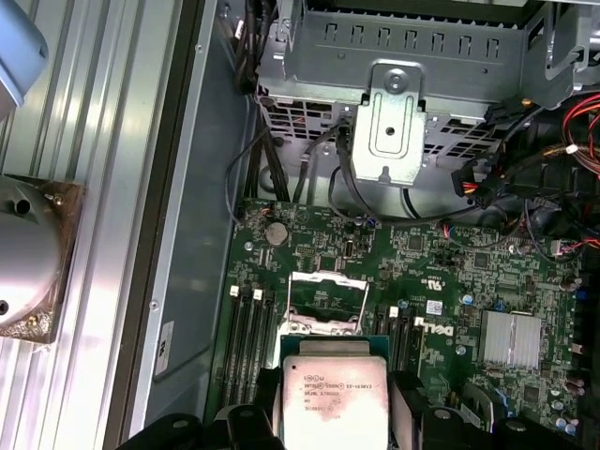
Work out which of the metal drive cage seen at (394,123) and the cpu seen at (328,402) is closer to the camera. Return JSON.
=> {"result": "cpu"}
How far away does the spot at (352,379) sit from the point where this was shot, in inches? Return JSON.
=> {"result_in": 5.7}
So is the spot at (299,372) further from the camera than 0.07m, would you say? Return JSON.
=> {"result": true}
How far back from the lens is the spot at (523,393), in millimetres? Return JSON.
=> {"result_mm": 309}
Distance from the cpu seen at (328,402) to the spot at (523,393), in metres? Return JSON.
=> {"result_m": 0.253}
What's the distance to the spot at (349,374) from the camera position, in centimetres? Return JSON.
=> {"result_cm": 14.5}
